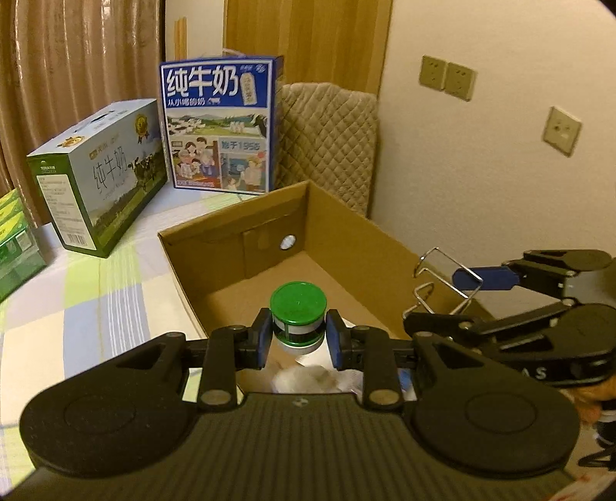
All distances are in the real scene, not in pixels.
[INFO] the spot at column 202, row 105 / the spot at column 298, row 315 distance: 46.9 cm.
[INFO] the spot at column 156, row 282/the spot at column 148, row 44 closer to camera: The spot at column 156, row 282.
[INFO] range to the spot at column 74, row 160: 30.0 cm.
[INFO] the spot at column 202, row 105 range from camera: 45.9 cm.
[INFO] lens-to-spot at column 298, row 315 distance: 13.6 cm.
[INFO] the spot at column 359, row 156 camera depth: 79.2 cm.
